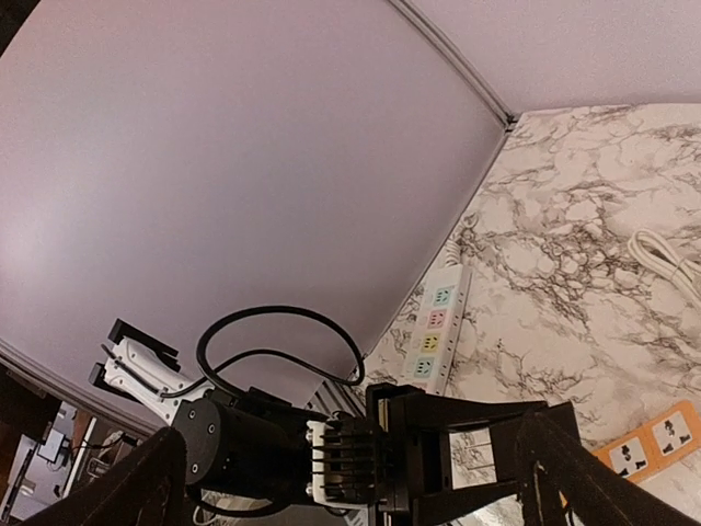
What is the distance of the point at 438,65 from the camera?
29.42 inches

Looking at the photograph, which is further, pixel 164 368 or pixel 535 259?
pixel 535 259

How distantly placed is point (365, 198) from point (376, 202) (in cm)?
2.5

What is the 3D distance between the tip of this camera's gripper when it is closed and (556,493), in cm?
5.9

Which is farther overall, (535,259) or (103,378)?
(535,259)

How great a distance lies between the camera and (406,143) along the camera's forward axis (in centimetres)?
75.1

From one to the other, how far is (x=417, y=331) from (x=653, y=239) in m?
0.390

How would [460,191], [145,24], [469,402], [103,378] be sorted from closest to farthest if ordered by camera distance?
1. [469,402]
2. [103,378]
3. [145,24]
4. [460,191]

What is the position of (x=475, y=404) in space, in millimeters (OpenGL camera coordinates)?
(74, -80, -190)

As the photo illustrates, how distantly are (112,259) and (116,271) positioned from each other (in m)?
0.023

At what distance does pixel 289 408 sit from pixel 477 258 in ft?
1.508

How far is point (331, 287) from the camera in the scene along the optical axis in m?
0.743

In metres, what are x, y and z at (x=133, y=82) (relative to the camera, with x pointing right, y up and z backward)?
(-0.363, 0.309, -0.540)

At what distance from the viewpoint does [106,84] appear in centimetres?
52.3

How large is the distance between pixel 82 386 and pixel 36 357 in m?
0.110

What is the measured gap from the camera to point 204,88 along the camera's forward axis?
58.9cm

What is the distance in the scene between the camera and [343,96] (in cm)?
68.5

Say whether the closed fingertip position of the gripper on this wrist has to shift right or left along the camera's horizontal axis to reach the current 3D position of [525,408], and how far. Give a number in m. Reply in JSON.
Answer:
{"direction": "right", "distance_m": 0.098}

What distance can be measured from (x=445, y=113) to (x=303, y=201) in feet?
1.233

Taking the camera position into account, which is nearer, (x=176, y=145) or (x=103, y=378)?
(x=103, y=378)

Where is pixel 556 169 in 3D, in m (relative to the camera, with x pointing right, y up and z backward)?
(0.378, 0.160, -0.579)

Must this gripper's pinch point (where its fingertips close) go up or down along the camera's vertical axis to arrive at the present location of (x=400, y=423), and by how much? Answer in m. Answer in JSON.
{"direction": "down", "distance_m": 0.040}

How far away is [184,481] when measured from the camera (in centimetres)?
9.0

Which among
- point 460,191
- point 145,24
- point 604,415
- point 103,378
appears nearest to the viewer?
point 604,415

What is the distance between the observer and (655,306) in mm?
334

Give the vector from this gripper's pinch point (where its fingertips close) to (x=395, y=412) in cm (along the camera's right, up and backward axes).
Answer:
(3.0, -3.5, -11.1)

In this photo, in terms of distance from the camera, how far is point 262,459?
0.198 meters
